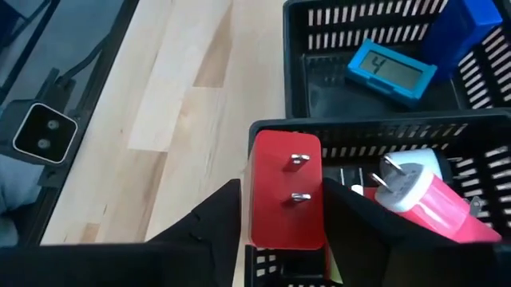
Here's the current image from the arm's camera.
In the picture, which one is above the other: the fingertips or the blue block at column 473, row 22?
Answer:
the blue block at column 473, row 22
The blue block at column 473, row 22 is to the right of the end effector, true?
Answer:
yes
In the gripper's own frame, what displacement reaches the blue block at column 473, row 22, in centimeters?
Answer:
right by 12.4 cm, up by 7.0 cm and forward by 8.4 cm
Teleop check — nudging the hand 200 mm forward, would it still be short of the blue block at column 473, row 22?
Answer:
no
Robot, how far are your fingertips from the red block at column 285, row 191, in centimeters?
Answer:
about 1.0 cm
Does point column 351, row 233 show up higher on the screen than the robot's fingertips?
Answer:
no
